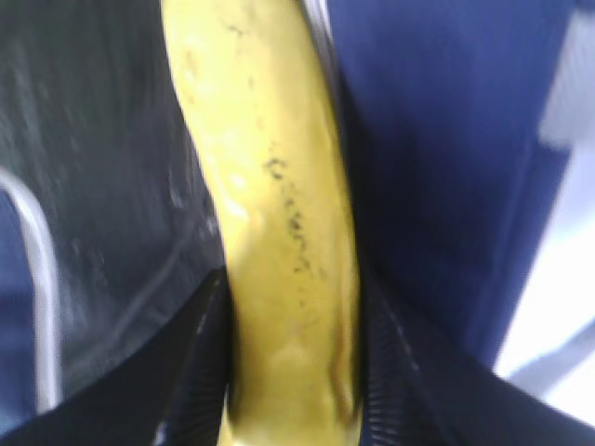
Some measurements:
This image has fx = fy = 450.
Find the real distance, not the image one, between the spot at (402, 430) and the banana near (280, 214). 4.6 cm
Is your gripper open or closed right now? Open, at least partly
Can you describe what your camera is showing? A blurry close-up shows a yellow banana with brown spots between two dark gripper fingers, with dark, blue and white surfaces behind it.
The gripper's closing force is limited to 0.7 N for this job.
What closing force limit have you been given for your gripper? My closing force limit is 0.7 N.
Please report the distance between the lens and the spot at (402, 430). About 8.1 cm.
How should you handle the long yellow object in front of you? Hold it gently with light, even pressure so that it doesn't get squashed or bruised.
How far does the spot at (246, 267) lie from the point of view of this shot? 9.5 cm.
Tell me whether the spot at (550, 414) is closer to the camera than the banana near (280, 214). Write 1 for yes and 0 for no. 1
